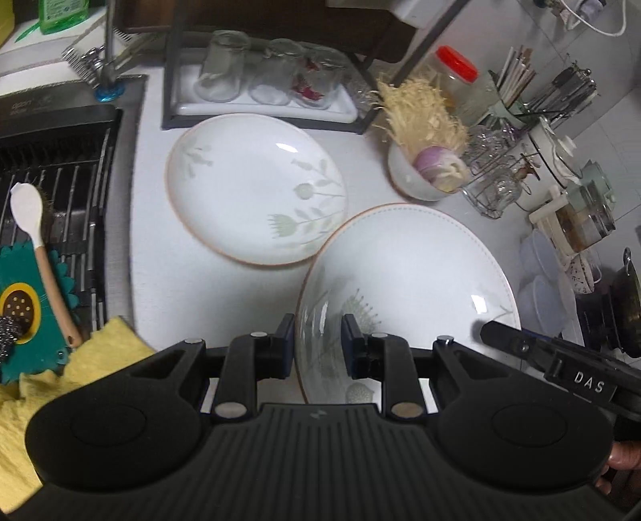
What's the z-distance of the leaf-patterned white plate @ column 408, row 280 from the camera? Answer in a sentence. I'd say 0.196 meters.
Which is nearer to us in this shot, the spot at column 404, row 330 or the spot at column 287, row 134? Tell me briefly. Going with the spot at column 404, row 330.
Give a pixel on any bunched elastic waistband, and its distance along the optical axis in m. I can't spot any bunched elastic waistband.
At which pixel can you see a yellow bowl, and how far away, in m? I can't tell, because I don't see any yellow bowl.
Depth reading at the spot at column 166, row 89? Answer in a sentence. Its depth is about 0.244 meters.
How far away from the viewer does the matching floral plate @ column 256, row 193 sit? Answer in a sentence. That's 0.305 meters.
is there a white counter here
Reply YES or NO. YES.
